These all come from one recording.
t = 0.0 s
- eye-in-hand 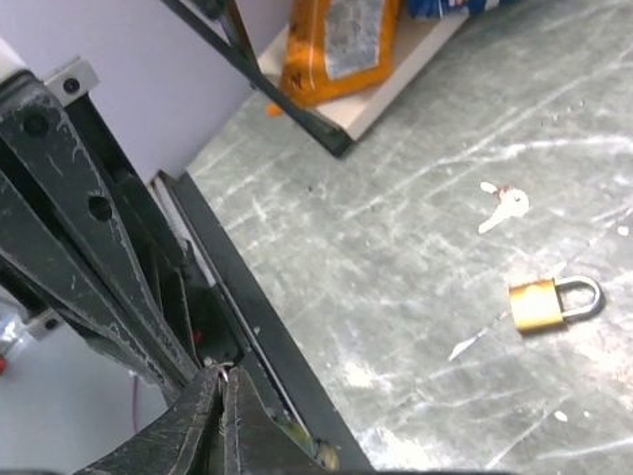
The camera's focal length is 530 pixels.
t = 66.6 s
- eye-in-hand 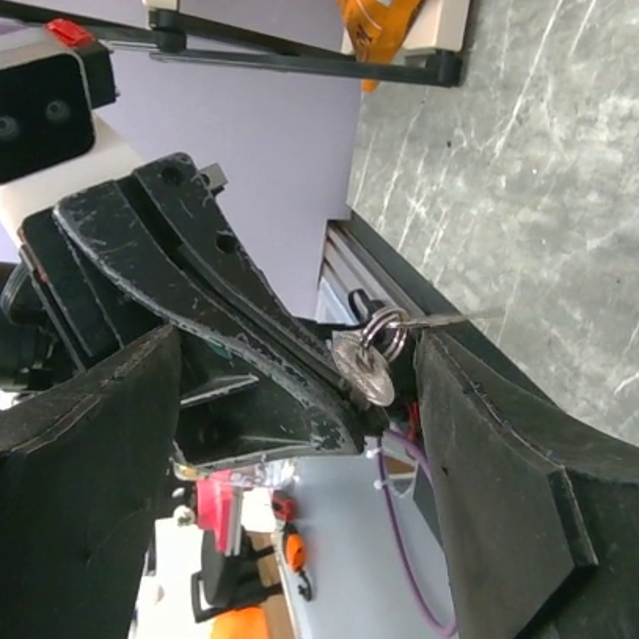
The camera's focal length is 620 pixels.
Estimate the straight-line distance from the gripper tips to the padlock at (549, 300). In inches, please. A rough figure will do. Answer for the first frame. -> 13
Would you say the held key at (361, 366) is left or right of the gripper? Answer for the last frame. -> right
